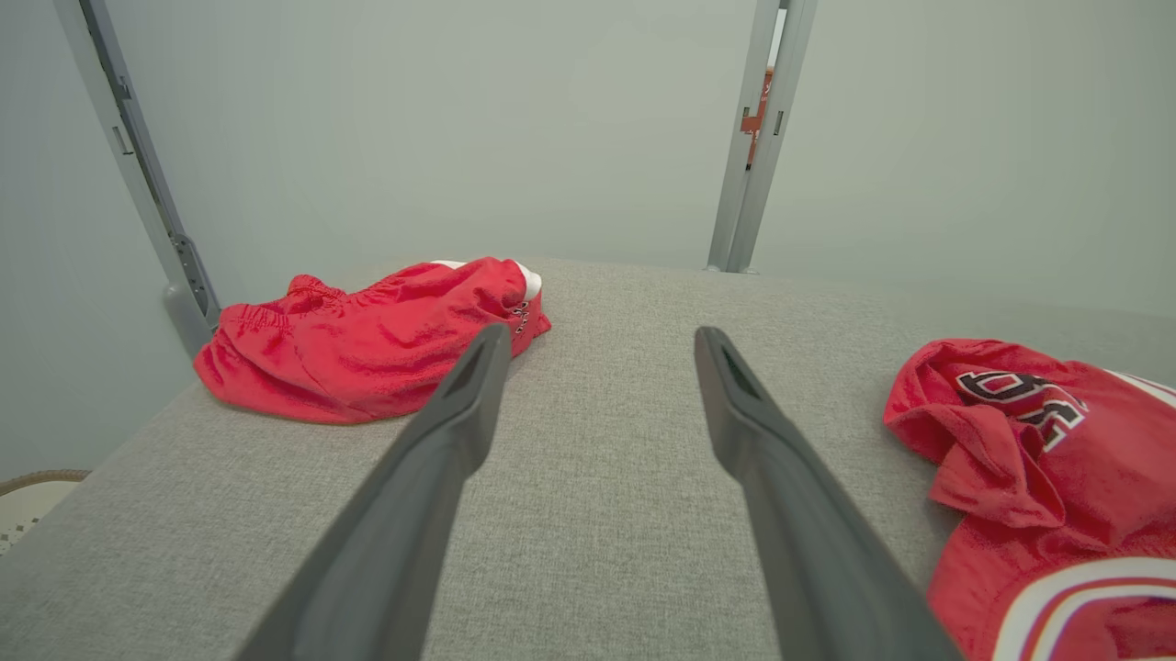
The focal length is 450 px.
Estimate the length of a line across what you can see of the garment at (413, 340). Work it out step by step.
Actual span ≈ 24.7 cm
Edges: (195, 362), (550, 327)
Span in the image = √((550 - 195)² + (362 - 327)²) = 357 px
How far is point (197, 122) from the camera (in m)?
0.709
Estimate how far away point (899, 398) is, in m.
0.267
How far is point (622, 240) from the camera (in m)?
0.781
